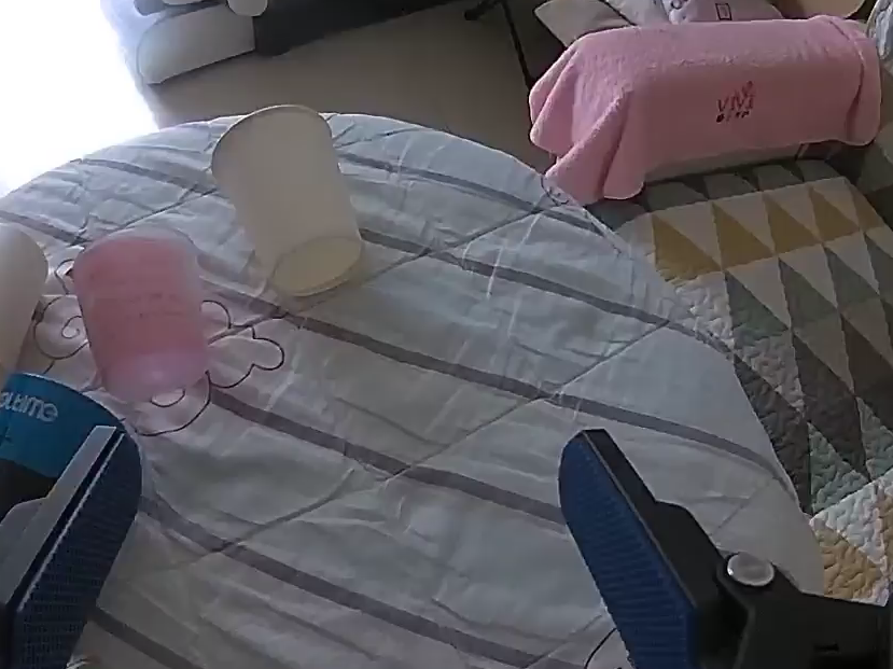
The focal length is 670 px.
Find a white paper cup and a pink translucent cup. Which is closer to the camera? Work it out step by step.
White paper cup: pixel (278, 168), depth ≈ 35.7 cm
Pink translucent cup: pixel (134, 280), depth ≈ 30.9 cm
Compare the depths: 30.9 < 35.7
Answer: pink translucent cup
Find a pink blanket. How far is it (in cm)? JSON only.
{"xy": [637, 105], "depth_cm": 75.9}
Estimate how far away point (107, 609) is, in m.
0.257
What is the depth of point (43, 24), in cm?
210.0
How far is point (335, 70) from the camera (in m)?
1.761
